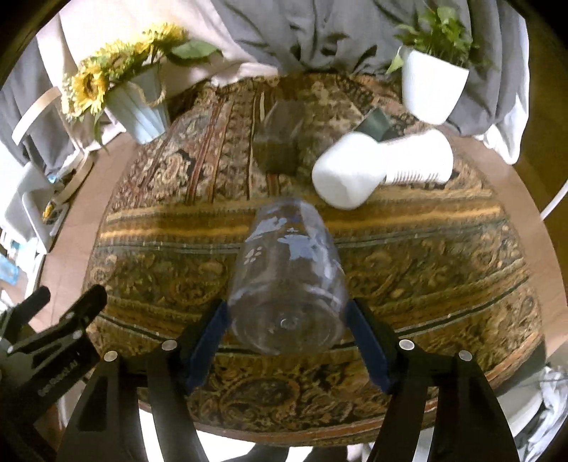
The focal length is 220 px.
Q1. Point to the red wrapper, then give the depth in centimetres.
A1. There isn't a red wrapper in this view.

